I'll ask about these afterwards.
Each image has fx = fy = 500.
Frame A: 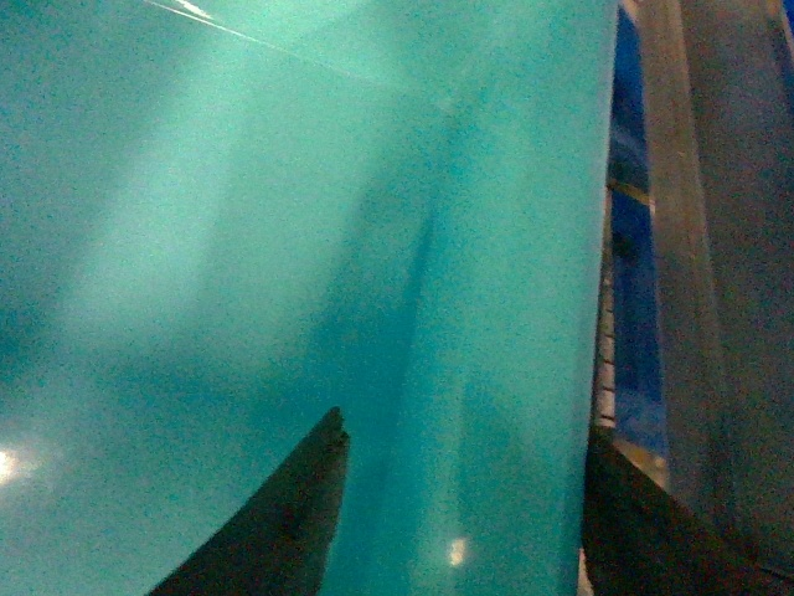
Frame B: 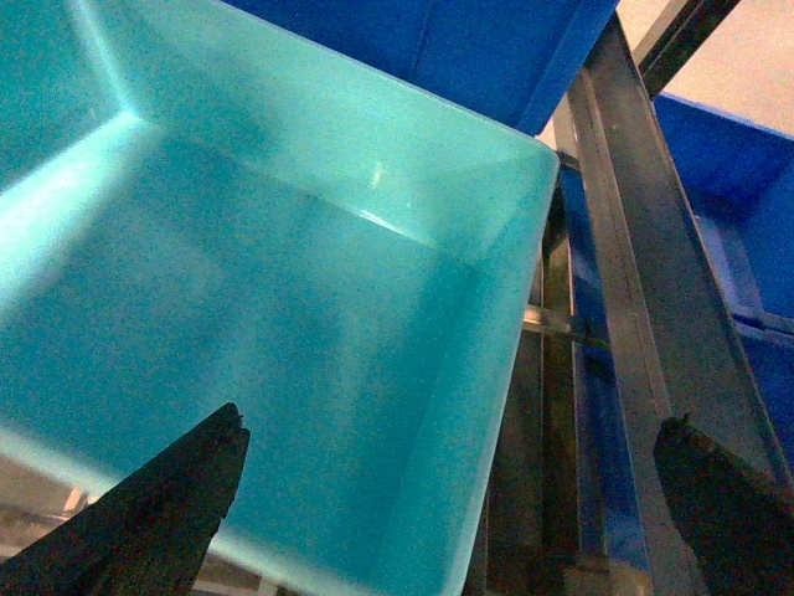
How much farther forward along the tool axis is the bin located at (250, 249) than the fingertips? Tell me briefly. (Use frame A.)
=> Approximately 69 mm.
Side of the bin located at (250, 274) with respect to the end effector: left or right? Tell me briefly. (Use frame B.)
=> Left, I think.
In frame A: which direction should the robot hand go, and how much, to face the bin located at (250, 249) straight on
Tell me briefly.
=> Slide 60 mm to the left and 7 mm up.
